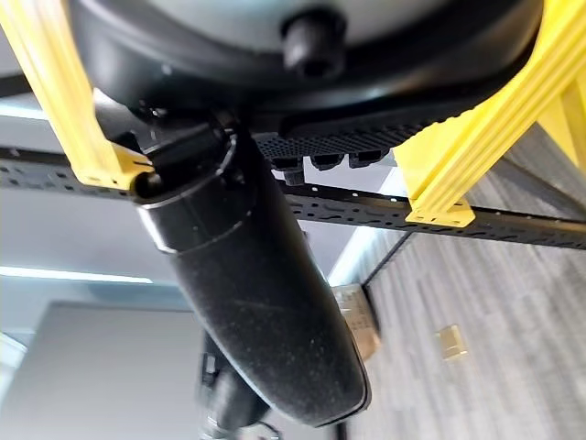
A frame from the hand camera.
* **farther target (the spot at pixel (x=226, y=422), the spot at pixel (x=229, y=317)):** the spot at pixel (x=226, y=422)
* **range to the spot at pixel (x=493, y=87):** 6.3 centimetres
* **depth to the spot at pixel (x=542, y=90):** 25.5 centimetres
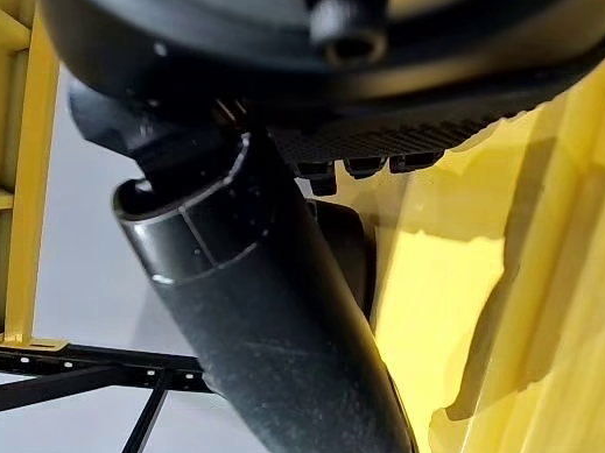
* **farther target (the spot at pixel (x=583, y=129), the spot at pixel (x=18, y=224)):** the spot at pixel (x=18, y=224)
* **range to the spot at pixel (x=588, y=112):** 10.0 centimetres
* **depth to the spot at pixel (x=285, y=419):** 7.0 centimetres
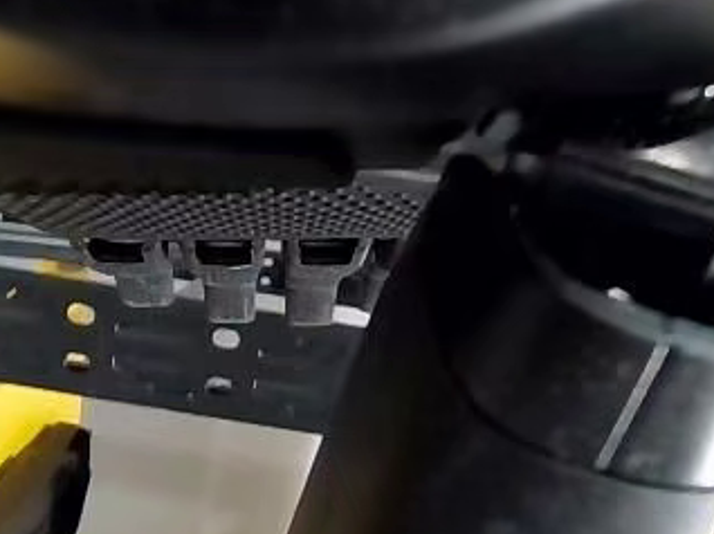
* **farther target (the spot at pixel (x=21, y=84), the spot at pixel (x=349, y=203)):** the spot at pixel (x=349, y=203)
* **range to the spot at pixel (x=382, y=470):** 7.2 centimetres
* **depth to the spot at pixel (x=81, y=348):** 30.6 centimetres
